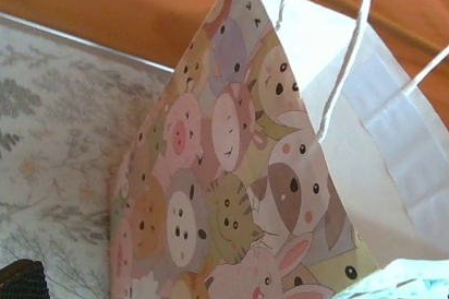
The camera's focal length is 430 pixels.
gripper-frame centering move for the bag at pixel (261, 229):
1cm right, 6cm down
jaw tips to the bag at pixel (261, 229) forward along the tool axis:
9cm
